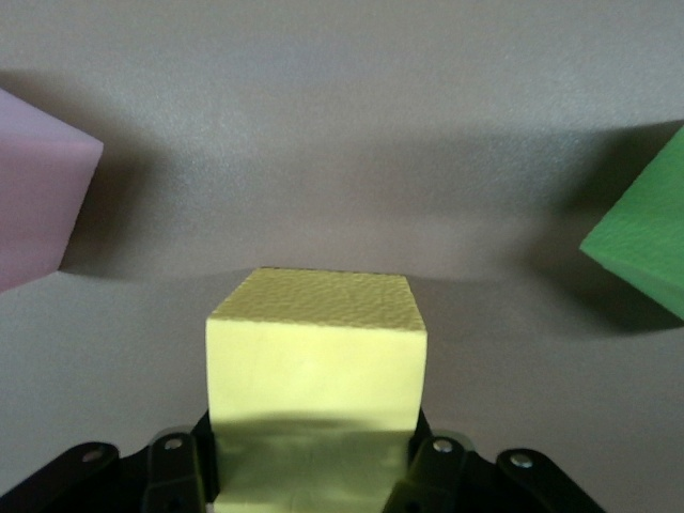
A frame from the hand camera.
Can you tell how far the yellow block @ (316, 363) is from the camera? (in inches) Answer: 4.5 in
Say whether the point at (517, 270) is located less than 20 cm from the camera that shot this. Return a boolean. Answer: true
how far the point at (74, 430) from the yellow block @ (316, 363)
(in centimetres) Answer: 15.1 cm
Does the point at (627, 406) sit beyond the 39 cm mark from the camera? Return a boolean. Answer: false
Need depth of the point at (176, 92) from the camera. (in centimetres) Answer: 15.4 cm
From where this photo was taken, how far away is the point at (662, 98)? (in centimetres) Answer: 14.8 cm
